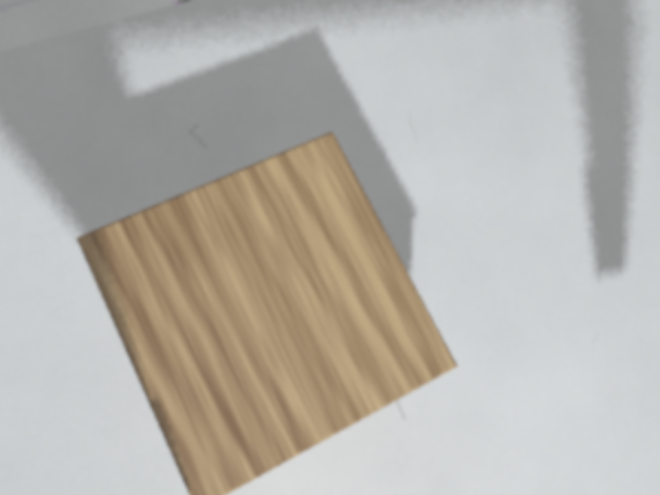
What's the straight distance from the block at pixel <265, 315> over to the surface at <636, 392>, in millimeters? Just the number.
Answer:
107
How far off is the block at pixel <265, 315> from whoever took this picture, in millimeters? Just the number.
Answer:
149
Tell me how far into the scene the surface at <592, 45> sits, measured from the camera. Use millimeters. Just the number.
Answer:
232
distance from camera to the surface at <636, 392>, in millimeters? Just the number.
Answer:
206
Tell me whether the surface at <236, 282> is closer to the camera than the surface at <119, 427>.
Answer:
Yes
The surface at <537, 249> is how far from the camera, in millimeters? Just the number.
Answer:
213
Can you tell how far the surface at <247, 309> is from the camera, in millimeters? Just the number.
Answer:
149
